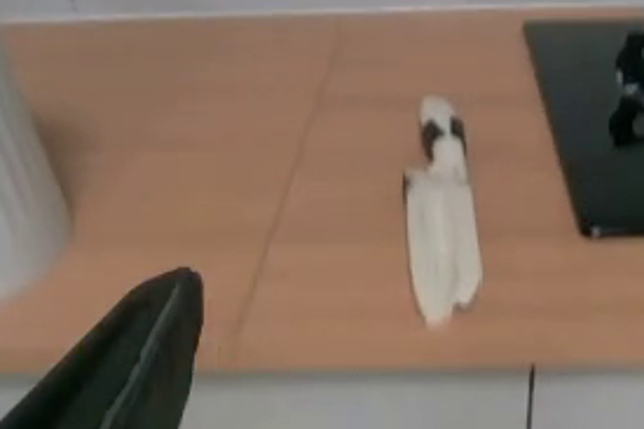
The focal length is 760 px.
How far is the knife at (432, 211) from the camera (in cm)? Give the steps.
Physical size ~ 4.2 cm
Opposite edges: (405, 214), (473, 208)
Size in the image = sqrt((473 - 405)**2 + (214 - 208)**2) = 68 px
Depth = focal length * physical size / size in the image = 760 * 4.2 / 68 = 46.9 cm
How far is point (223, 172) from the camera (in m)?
0.534
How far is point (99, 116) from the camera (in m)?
0.619
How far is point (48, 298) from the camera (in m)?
0.425
